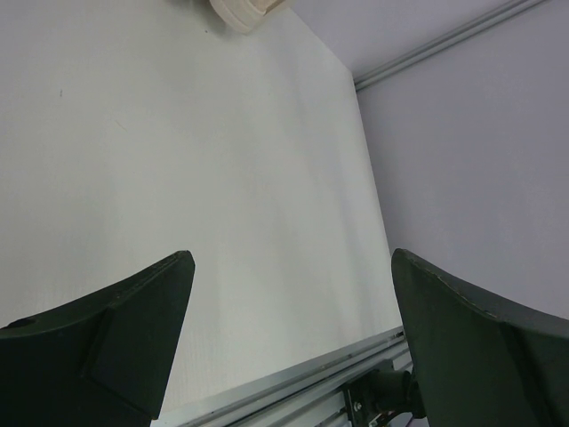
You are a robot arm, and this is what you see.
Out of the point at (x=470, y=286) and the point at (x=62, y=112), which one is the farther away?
That would be the point at (x=62, y=112).
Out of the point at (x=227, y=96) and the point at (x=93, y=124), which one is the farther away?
That would be the point at (x=227, y=96).
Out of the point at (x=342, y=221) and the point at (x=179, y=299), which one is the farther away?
That would be the point at (x=342, y=221).
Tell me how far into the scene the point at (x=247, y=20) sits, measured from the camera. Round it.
I'd say 47 cm.
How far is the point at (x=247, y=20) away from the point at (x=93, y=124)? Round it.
Roughly 27 cm in a straight line.
